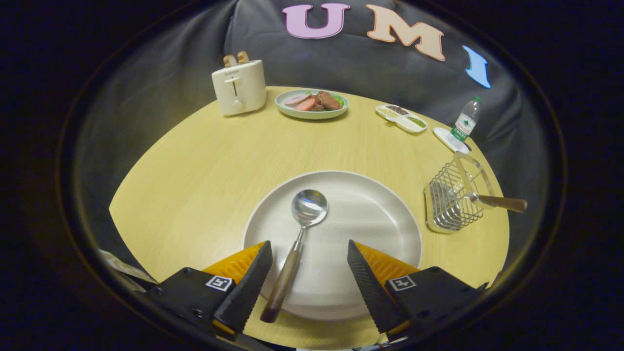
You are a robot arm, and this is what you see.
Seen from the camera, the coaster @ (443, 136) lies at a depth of 15 inches.
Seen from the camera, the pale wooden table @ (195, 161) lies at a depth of 11 inches.
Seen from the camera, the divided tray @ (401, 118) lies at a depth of 16 inches.
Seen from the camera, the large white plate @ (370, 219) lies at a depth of 8 inches.
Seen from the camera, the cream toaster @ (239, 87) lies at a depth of 12 inches.
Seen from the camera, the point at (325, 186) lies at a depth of 9 inches.
